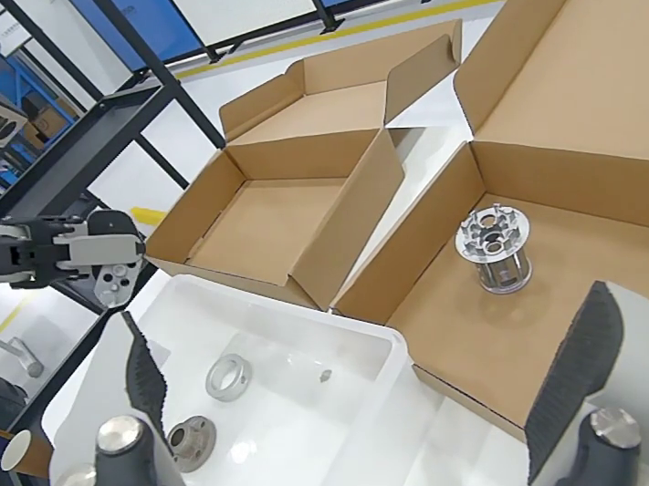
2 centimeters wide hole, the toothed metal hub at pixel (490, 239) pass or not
Nope
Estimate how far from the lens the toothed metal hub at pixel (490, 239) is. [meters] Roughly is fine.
0.33 meters
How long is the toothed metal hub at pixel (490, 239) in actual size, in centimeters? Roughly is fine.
7 centimeters
